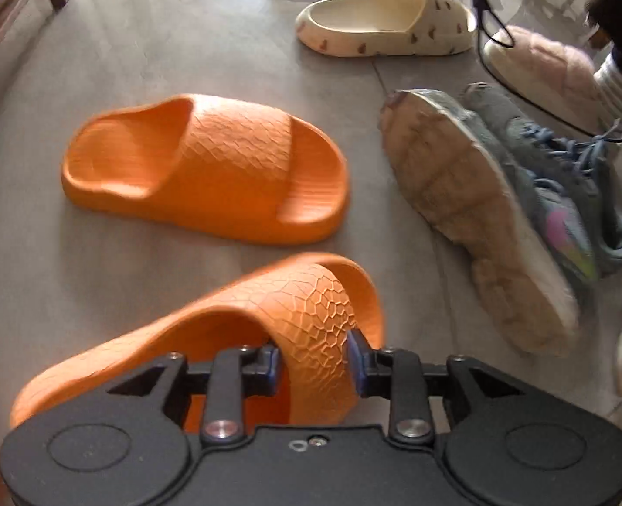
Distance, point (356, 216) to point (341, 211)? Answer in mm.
28 mm.
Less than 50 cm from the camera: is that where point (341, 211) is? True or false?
True.
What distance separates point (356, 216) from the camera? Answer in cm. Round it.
23 cm.
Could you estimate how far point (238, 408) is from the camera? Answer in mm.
64 mm.
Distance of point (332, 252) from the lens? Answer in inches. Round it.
9 in.
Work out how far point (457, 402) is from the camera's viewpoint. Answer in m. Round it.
0.07 m.
